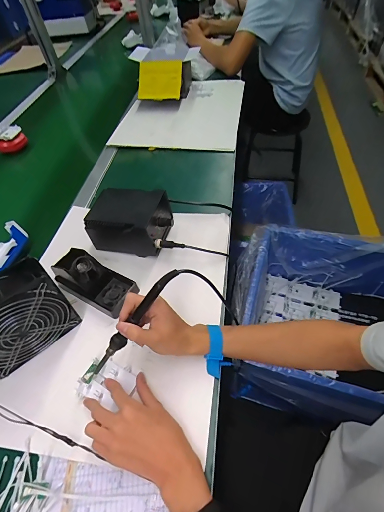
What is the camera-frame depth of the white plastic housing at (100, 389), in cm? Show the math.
Edges: (80, 399), (116, 364)
Actual span across the line of sight ≈ 7.4 cm
Span in the image = √((116 − 80)² + (399 − 364)²) = 50 px
Focal length ≈ 290 px
Depth = focal length × actual span / span in the image = 290 × 7.4 / 50 = 42.9 cm
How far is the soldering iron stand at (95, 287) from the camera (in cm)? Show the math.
Edges: (51, 266), (120, 310)
Actual span across the line of sight ≈ 15.1 cm
Span in the image = √((120 − 51)² + (310 − 266)²) = 82 px
Depth = focal length × actual span / span in the image = 290 × 15.1 / 82 = 53.4 cm
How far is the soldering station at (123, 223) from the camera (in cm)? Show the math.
Edges: (84, 223), (173, 223)
Actual span across the line of sight ≈ 18.8 cm
Span in the image = 173 − 84 = 89 px
Depth = focal length × actual span / span in the image = 290 × 18.8 / 89 = 61.3 cm
